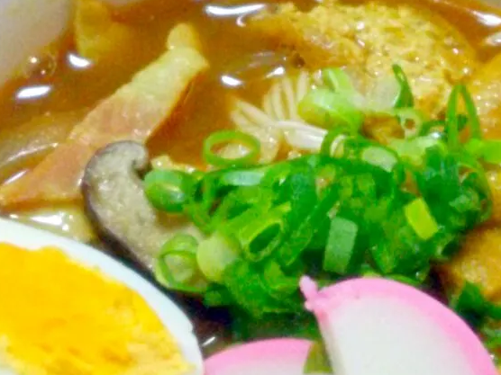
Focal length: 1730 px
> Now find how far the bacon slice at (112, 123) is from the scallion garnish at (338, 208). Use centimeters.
about 7.0 centimeters
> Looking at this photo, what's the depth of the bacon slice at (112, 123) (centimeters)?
about 40.4 centimeters
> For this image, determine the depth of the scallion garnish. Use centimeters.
about 36.2 centimeters
